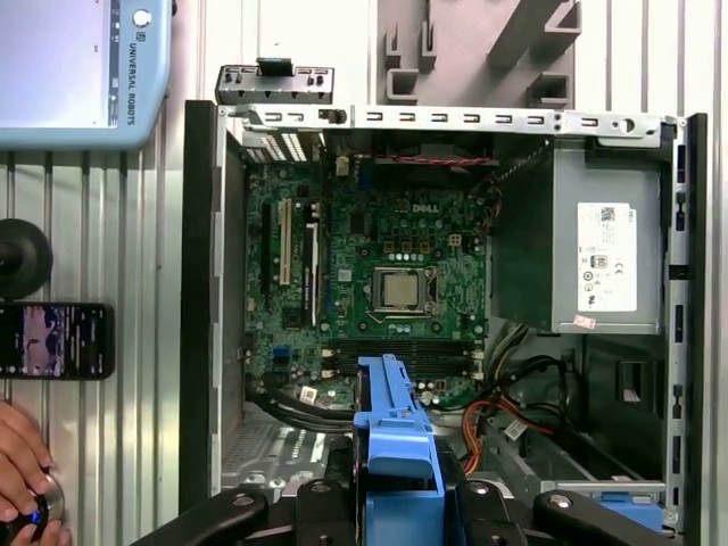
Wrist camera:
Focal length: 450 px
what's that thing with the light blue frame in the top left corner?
it's a universal robots teach pendant with a screen.
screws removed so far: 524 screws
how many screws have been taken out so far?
524 screws
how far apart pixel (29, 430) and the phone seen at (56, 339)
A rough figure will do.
10 cm
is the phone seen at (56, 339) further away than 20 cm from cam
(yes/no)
yes
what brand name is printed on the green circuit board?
it has dell printed on it in light letters.
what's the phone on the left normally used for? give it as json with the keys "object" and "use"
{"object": "phone", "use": "making calls, sending messages and running apps"}
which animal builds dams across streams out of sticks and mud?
beavers build dams out of sticks and mud.
